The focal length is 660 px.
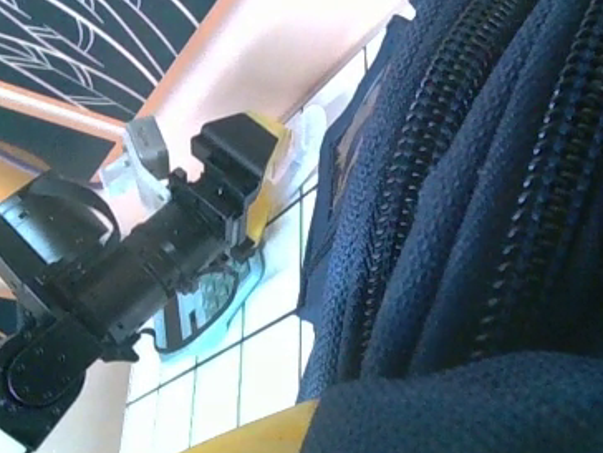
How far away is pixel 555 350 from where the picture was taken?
0.067 meters

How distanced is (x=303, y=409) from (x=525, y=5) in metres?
0.061

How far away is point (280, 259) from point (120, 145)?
0.276 m

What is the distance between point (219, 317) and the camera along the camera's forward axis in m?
0.609

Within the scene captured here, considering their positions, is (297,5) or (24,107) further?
(24,107)

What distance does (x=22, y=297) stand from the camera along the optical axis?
44.1cm

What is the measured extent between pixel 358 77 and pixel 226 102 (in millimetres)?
177

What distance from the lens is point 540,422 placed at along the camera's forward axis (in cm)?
5.6

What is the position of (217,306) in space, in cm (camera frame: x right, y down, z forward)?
(-7.5, 7.2, 61.5)

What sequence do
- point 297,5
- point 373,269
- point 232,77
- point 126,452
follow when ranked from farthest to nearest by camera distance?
point 126,452
point 232,77
point 297,5
point 373,269

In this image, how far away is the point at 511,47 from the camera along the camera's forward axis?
8.0cm

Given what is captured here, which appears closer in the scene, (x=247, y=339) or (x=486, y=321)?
(x=486, y=321)

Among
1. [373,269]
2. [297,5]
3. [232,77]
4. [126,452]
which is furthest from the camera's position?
[126,452]

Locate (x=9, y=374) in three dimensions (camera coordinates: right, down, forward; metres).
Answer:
(-0.171, 0.086, 0.406)

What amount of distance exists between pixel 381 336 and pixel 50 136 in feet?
2.376

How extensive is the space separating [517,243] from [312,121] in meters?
0.533

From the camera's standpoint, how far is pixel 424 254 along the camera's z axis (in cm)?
7.4

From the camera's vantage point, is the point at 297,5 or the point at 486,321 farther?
the point at 297,5

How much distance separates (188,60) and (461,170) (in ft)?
1.885

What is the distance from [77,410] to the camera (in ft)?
2.758

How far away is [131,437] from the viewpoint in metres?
0.792

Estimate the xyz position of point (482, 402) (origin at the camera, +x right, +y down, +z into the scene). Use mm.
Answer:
(16, 16, 59)

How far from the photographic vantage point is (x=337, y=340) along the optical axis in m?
0.083
